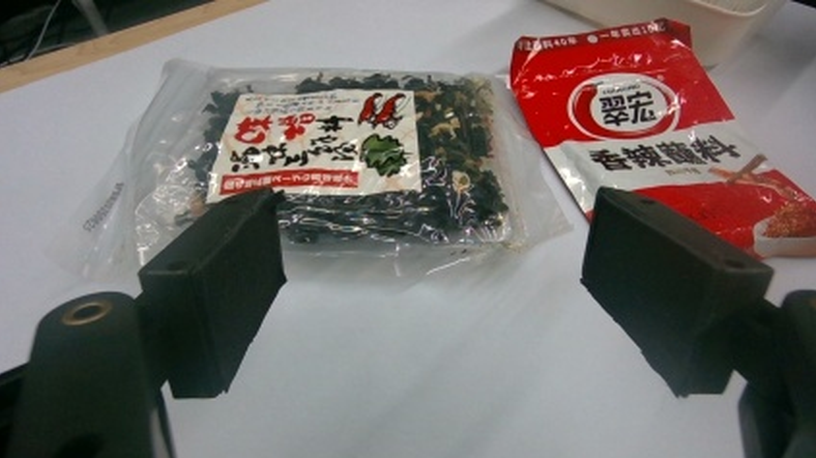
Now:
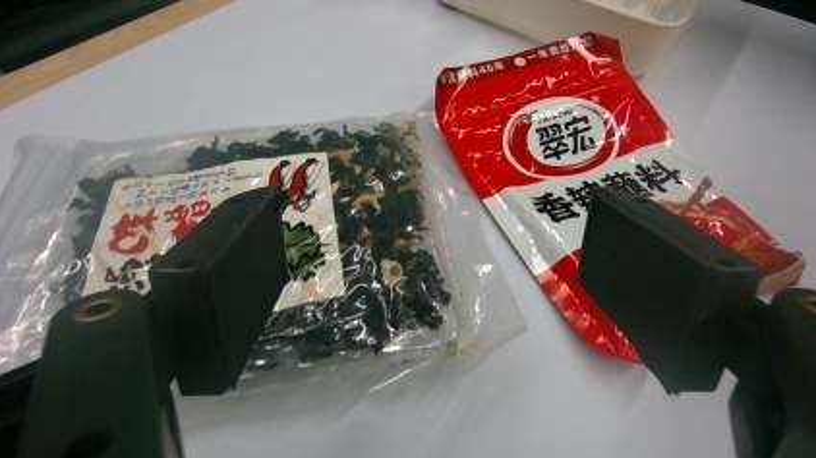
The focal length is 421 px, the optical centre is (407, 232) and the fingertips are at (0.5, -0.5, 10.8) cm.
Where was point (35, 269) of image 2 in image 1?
[177, 149]
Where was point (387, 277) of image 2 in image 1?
[456, 184]
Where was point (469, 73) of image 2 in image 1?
[544, 44]
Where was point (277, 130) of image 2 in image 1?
[372, 72]
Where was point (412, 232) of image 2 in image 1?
[481, 157]
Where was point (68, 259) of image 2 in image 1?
[202, 144]
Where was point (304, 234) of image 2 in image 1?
[391, 144]
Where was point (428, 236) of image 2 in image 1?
[494, 162]
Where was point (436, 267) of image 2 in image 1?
[498, 185]
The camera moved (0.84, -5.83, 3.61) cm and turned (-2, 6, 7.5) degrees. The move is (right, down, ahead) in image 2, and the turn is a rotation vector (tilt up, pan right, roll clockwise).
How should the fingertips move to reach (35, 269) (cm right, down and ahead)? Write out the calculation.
Match in image 1: (177, 149)
Lens distortion: small
With the camera's turn undone = (177, 149) rotated by (2, -6, -7.5) degrees = (103, 164)
Disparity in y = 164 - 269 = -105 px
Pixels from centre = 164 - 232 = -68 px
Depth = (focal length * move down - pixels from centre * move ahead) / disparity = (421 * (-5.83) - (-68) * 3.61) / (-105) = (-2454.43 - (-245.48)) / (-105) = -2208.95 / (-105) = 21.0 cm
Right of the camera: about -18.8 cm
Down from the camera: about 1.9 cm
Offset = (right, down, depth) - fingertips = (-18.8, 1.9, 21.0) - (0.5, -0.5, 10.8) = (-19.3, 2.4, 10.2) cm
If I closed now, would that point be between the fingertips? no
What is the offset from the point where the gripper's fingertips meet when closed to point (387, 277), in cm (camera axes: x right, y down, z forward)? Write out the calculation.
Match in image 1: (456, 184)
Lens distortion: small
With the camera's turn undone = (456, 184) rotated by (2, -6, -7.5) degrees = (404, 166)
Disparity in y = 166 - 277 = -111 px
Pixels from centre = 166 - 232 = -66 px
Depth = (focal length * move down - pixels from centre * move ahead) / disparity = (421 * (-5.83) - (-66) * 3.61) / (-111) = (-2454.43 - (-238.26)) / (-111) = -2216.17 / (-111) = 20.0 cm
Right of the camera = (x - centre x) * depth / focal length = (387 - 407) * 20.0 / 421 = -1.0 cm
Down from the camera = (y - centre y) * depth / focal length = (277 - 232) * 20.0 / 421 = 2.1 cm
Offset = (right, down, depth) - fingertips = (-1.0, 2.1, 20.0) - (0.5, -0.5, 10.8) = (-1.5, 2.6, 9.2) cm
If I closed now, would that point be between the fingertips? no
